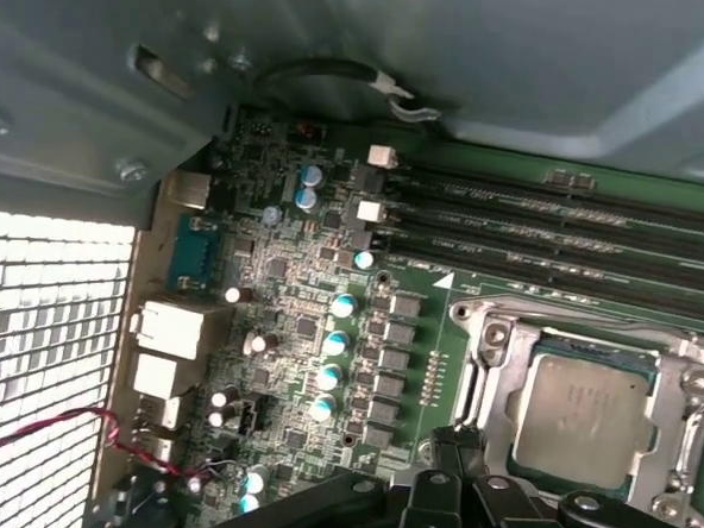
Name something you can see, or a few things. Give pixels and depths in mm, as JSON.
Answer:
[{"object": "cpu cover", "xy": [563, 333], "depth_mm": 168}, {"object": "motherboard", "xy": [325, 327], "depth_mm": 188}]

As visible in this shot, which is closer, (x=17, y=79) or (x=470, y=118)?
(x=17, y=79)

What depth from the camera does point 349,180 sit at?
18.5 centimetres

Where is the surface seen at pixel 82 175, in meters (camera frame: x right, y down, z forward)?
(-0.068, -0.022, 0.117)

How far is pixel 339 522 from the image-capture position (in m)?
0.096

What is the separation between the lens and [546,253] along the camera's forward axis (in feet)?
0.567

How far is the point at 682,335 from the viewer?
164mm

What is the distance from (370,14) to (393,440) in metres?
0.148

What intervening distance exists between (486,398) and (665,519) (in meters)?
0.071

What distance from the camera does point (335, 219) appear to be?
0.606ft

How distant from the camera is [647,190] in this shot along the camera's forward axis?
16.9cm

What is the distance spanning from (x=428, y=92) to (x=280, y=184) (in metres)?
0.071

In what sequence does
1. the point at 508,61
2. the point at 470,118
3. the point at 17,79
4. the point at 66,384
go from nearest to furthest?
1. the point at 17,79
2. the point at 508,61
3. the point at 66,384
4. the point at 470,118

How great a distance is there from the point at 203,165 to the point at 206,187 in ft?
0.079

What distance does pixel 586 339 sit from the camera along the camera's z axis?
166 mm

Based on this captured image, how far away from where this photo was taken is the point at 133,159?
0.124 m

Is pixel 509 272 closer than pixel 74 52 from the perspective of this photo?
No

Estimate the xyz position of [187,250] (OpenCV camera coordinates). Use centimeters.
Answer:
(-6.5, -0.5, 18.6)
